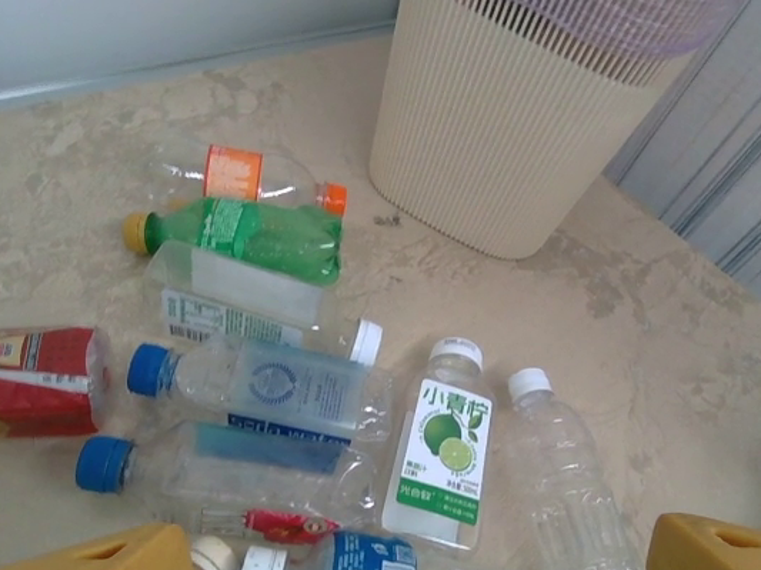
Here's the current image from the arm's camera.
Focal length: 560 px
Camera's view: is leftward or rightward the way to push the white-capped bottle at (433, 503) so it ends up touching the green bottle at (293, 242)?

Leftward

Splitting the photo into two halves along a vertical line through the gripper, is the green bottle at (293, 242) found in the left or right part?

Left

